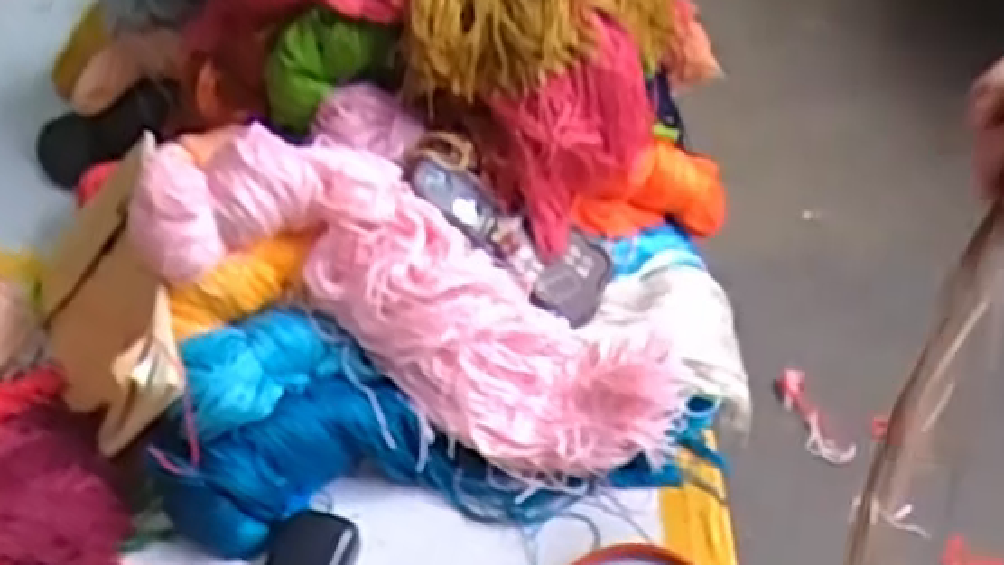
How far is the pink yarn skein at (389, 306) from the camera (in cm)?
75.8
